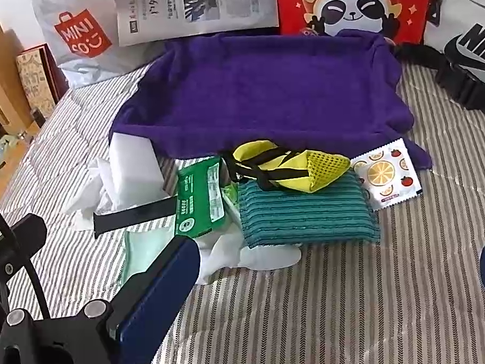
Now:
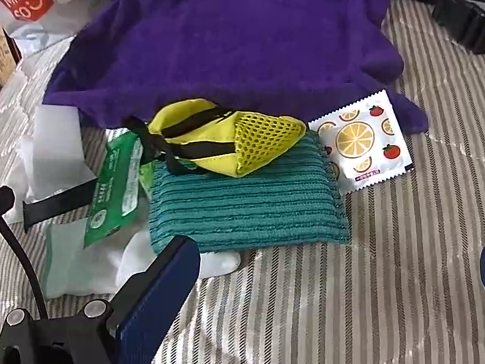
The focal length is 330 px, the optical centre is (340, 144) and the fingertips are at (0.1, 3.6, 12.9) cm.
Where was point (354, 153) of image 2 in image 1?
[380, 182]
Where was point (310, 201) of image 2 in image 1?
[355, 211]
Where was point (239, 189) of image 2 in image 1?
[307, 202]
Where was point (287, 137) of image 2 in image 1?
[340, 168]
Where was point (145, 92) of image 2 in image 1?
[209, 132]
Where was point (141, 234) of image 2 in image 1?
[226, 236]
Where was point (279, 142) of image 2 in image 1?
[335, 171]
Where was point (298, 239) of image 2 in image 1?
[349, 236]
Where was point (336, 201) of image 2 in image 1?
[370, 213]
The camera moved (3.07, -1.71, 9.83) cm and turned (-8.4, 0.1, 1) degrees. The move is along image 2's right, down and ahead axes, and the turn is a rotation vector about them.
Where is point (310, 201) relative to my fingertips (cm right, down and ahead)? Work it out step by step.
In image 1: (355, 211)
Lens distortion: small
Corrected for the turn = (355, 211) rotated by (8.4, -0.1, -1) degrees = (355, 161)
Shift in x = 355 - 310 = 45 px
Pixels from centre = 355 - 340 = 15 px
Depth = (focal length * move right - pixels from centre * move ahead) / shift = (330 * 3.07 - 15 * 9.83) / 45 = (1013.1 - 147.45) / 45 = 865.65 / 45 = 19.2 cm
Right of the camera = (x - centre x) * depth / focal length = (310 - 340) * 19.2 / 330 = -1.7 cm
Down from the camera = (y - centre y) * depth / focal length = (201 - 144) * 19.2 / 330 = 3.3 cm
From the fingertips = (right, down, depth) - fingertips = (-1.7, 3.3, 19.2) - (0.1, 3.6, 12.9) = (-1.8, -0.3, 6.3) cm
Would the fingertips close on that exact spot? no
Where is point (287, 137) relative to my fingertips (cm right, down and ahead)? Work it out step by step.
In image 1: (340, 168)
Lens distortion: small
Corrected for the turn = (340, 168) rotated by (8.4, -0.1, -1) degrees = (339, 120)
Shift in x = 339 - 287 = 52 px
Pixels from centre = 339 - 340 = -1 px
Depth = (focal length * move right - pixels from centre * move ahead) / shift = (330 * 3.07 - (-1) * 9.83) / 52 = (1013.1 - (-9.83)) / 52 = 1022.93 / 52 = 19.7 cm
Right of the camera = (x - centre x) * depth / focal length = (287 - 340) * 19.7 / 330 = -3.2 cm
Down from the camera = (y - centre y) * depth / focal length = (137 - 144) * 19.7 / 330 = -0.4 cm
From the fingertips = (right, down, depth) - fingertips = (-3.2, -0.4, 19.7) - (0.1, 3.6, 12.9) = (-3.3, -4.0, 6.8) cm
Would the fingertips close on that exact spot? no
